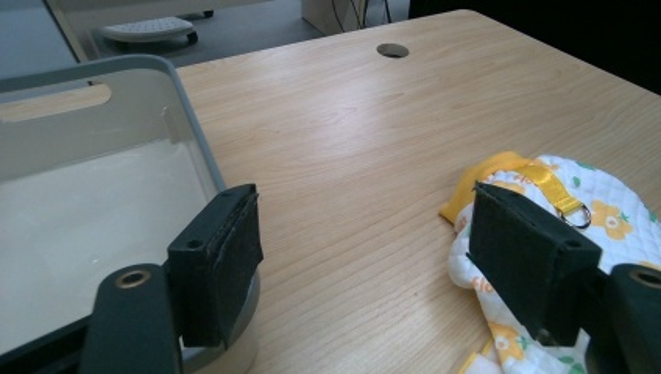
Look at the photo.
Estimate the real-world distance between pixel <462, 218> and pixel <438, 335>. 8.9 centimeters
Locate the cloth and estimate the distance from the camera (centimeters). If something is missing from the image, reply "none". <624, 211>, 24.0 centimeters
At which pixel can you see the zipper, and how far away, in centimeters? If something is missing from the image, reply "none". none
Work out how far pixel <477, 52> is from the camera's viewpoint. 51.6 centimeters
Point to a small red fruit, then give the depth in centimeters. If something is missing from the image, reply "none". none
